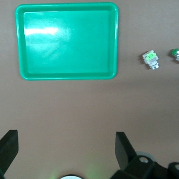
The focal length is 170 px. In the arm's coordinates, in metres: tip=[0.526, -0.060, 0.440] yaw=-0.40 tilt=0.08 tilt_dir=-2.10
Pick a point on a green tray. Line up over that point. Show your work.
Green tray: at (67, 76)
Spot straight below the gripper: (75, 76)
Offset right in the image ~ -0.028 m
Offset up in the image ~ 0.000 m
Image right, in the arm's axes = (cos(yaw), sin(yaw)) = (cos(-0.40), sin(-0.40)) = (0.921, -0.389)
Image up, in the arm's axes = (-sin(yaw), cos(yaw)) = (0.389, 0.921)
Move = offset right * image right + offset up * image up = -0.028 * (0.921, -0.389) + 0.000 * (0.389, 0.921) = (-0.026, 0.011) m
Target = tip + move = (0.526, -0.060) + (-0.026, 0.011) = (0.500, -0.049) m
Length of the move = sqrt((-0.026)**2 + 0.011**2) = 0.028 m
Lined up before the move (within 0.02 m)? 0.028 >= 0.02, so no
